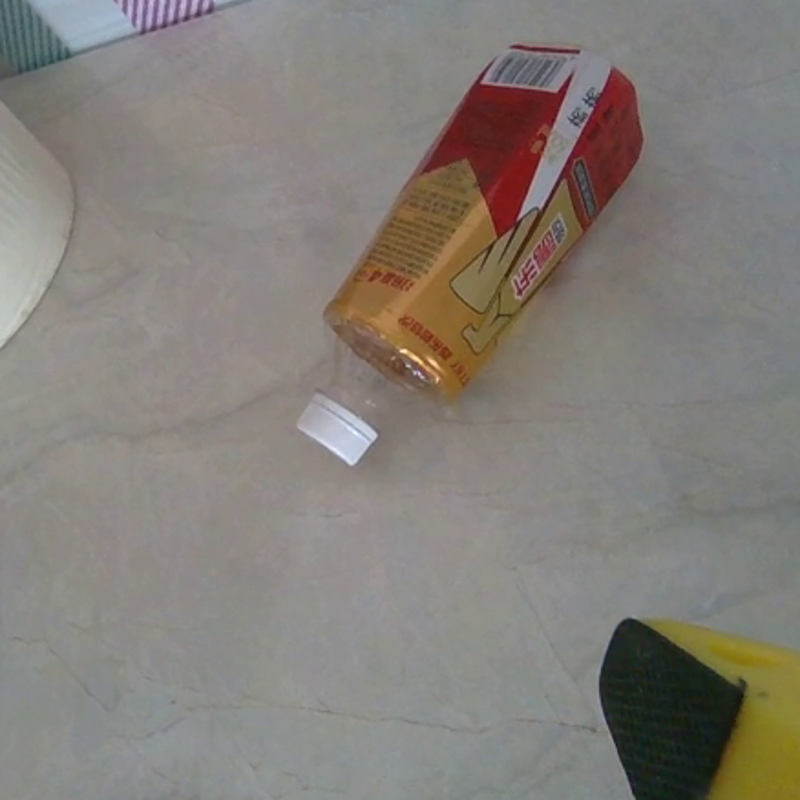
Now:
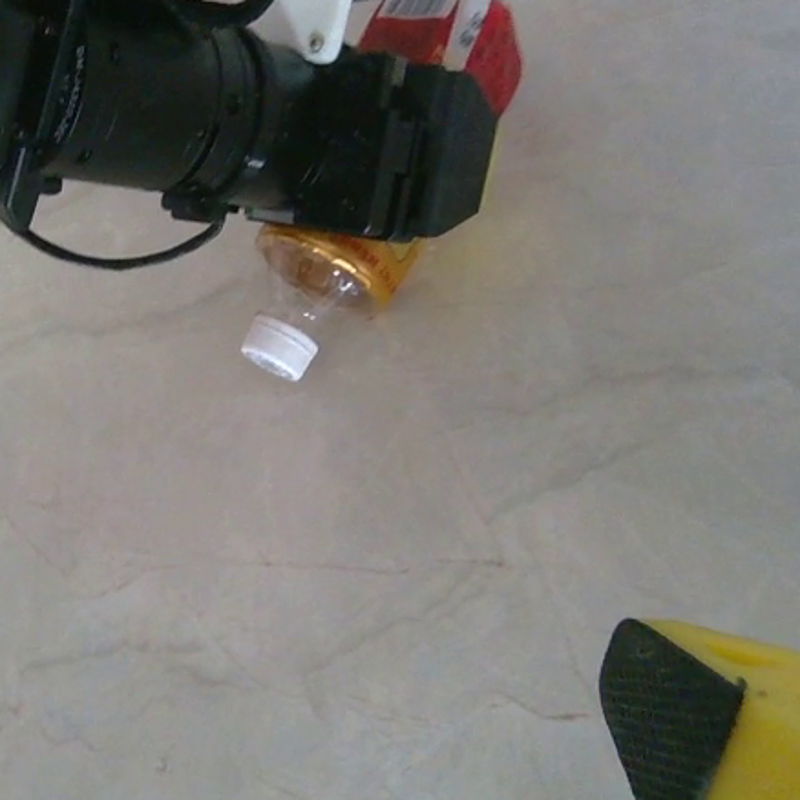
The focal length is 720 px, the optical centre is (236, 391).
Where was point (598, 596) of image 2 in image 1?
hidden
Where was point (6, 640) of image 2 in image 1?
[47, 781]
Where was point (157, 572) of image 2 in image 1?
[207, 714]
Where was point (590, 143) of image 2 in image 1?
[662, 239]
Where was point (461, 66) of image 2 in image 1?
moved
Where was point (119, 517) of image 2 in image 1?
[164, 648]
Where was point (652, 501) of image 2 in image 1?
hidden
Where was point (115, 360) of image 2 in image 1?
[154, 470]
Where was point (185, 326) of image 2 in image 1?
[226, 434]
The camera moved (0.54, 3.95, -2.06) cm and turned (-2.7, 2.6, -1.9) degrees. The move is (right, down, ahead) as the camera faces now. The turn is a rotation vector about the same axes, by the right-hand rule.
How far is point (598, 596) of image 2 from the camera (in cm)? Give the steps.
In image 1: hidden, so can't triangulate
Depth: about 24.5 cm
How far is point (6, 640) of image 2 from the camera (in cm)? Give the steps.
In image 1: (47, 781)
Lens distortion: small
Without the rotation = (47, 781) rotated by (2.7, -2.6, 1.9) degrees = (4, 736)
Disparity in y = 736 - 640 = 96 px
Pixels from centre = 736 - 391 = 345 px
Depth = (focal length * move down - pixels from centre * move ahead) / disparity = (720 * 3.95 - 345 * (-2.06)) / 96 = (2844 - (-710.7)) / 96 = 3554.7 / 96 = 37.0 cm
